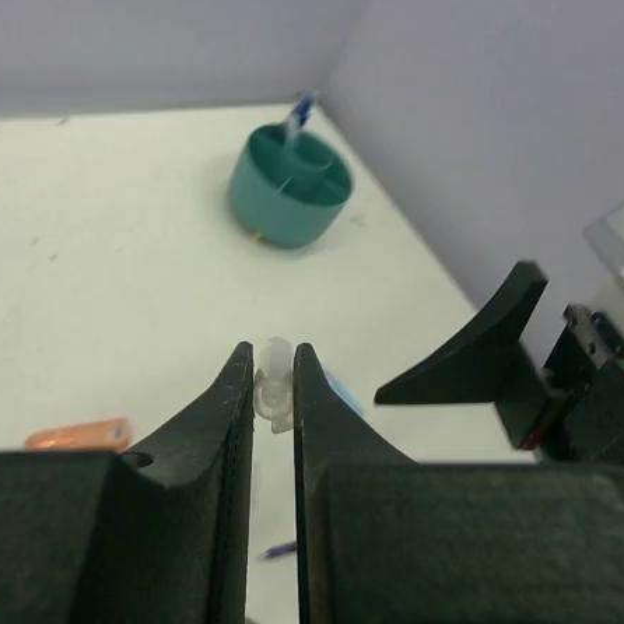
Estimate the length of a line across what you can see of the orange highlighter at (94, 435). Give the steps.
True span ≈ 8.1 cm
Edge pixels: (32, 435), (130, 435)
Span in the image = 130 - 32 = 98 px
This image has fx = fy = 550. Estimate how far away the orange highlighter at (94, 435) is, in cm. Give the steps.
Depth = focal length × true span / span in the image = 550 × 8.1 / 98 = 45.5 cm
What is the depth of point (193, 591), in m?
0.065
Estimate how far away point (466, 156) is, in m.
0.833
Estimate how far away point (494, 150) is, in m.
0.798
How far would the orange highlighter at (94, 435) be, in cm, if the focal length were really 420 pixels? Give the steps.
Depth = focal length × true span / span in the image = 420 × 8.1 / 98 = 34.7 cm
